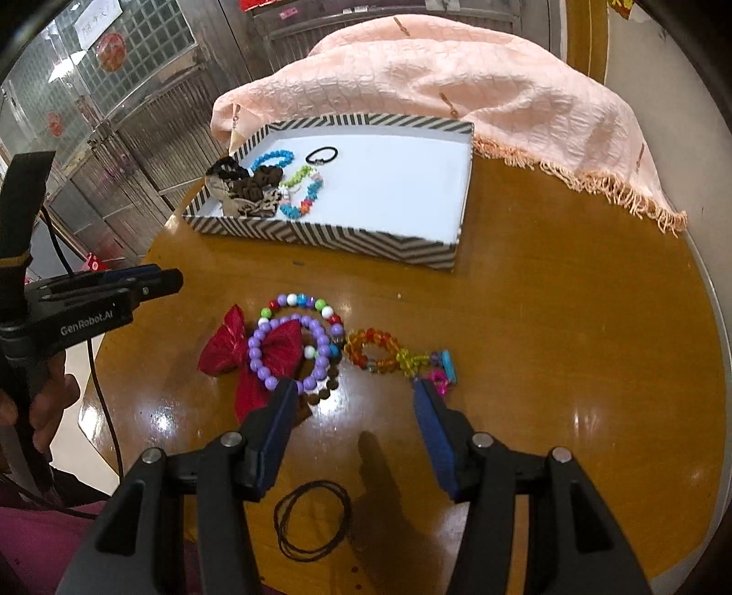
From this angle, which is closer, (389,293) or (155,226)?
(389,293)

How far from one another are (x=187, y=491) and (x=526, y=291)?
9.85 inches

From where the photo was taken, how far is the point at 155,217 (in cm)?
118.0

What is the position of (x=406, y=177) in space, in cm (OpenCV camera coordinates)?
(5.9, -15.4, 29.0)

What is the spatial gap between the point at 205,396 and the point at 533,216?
362 millimetres

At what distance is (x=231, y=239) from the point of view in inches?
11.96

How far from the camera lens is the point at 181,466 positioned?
66 mm

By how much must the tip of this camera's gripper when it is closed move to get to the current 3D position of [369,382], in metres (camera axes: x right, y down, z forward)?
(0.010, 0.013, 0.064)

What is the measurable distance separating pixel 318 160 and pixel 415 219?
0.17 meters

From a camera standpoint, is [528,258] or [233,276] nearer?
[528,258]

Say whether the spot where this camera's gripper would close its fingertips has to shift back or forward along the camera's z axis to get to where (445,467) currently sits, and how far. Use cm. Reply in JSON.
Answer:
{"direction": "back", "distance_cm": 5.6}

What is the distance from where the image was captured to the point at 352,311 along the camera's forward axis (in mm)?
224

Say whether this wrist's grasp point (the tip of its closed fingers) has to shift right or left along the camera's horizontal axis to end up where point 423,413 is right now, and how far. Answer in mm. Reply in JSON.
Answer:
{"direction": "right", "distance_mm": 27}

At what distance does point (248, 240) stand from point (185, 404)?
0.19 metres

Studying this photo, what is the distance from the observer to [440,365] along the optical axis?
18.5 cm

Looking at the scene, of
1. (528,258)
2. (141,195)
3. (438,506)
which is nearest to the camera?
(438,506)

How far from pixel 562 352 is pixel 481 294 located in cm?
8.2

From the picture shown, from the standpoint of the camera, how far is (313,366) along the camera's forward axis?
20.6cm

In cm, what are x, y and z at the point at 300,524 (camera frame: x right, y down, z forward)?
(-3.7, 14.6, 15.0)

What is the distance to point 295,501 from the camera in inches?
6.27

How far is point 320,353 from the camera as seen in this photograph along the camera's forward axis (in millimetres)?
195

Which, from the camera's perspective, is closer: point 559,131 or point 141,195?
point 559,131

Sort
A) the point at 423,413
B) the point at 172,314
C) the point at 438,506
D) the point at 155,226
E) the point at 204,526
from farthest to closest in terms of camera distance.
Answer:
1. the point at 155,226
2. the point at 172,314
3. the point at 438,506
4. the point at 423,413
5. the point at 204,526

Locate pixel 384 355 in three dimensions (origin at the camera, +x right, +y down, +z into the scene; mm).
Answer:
(22, 31, 199)

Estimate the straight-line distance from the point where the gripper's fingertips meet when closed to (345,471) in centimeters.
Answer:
7.8

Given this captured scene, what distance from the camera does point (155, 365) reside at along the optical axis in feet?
0.79

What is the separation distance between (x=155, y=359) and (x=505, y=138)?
1.713ft
